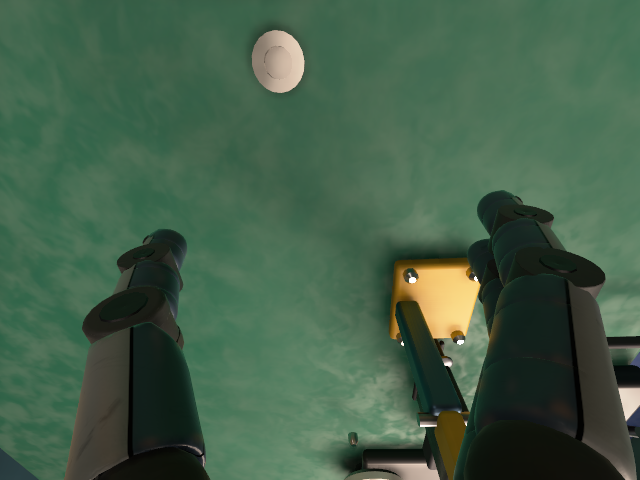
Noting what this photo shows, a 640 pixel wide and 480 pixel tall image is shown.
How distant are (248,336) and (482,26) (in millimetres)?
424

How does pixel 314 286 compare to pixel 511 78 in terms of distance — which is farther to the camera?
pixel 314 286

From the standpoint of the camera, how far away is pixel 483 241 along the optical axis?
0.411 feet

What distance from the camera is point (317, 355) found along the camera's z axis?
1.354 ft

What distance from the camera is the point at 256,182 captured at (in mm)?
285

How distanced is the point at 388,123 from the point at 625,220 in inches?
11.12

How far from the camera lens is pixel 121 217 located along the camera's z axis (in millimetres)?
308

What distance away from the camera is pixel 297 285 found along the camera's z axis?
0.349m

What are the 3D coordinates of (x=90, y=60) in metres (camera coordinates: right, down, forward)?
(-0.196, -0.153, 0.235)

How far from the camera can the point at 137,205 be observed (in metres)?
0.300

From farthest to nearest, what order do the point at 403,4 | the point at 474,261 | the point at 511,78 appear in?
the point at 511,78 > the point at 403,4 > the point at 474,261

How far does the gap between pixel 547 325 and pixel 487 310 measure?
4.9 cm

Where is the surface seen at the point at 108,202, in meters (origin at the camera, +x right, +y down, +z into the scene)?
(-0.230, -0.041, 0.299)

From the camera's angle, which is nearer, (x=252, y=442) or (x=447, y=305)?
(x=447, y=305)

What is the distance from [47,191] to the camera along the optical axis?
0.966 ft

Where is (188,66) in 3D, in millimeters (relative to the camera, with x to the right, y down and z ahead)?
(-113, -149, 236)

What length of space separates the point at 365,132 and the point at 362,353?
0.309 metres

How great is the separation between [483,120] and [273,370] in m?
0.425

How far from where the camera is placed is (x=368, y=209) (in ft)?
0.973

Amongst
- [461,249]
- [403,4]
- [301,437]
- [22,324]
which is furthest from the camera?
[301,437]

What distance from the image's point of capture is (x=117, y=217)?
30.8 cm

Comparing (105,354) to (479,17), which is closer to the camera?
(105,354)

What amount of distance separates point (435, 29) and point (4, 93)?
0.381m
